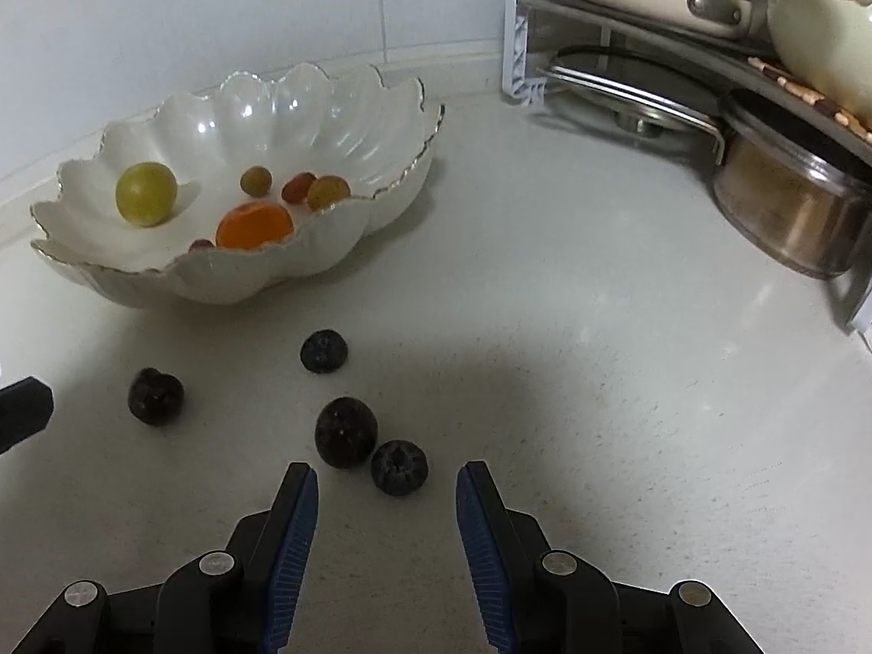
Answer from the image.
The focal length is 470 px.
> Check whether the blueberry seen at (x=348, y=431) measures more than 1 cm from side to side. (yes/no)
Yes
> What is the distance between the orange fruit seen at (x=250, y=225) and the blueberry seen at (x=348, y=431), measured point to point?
About 13.2 cm
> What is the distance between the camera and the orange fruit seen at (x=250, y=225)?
About 24.3 cm
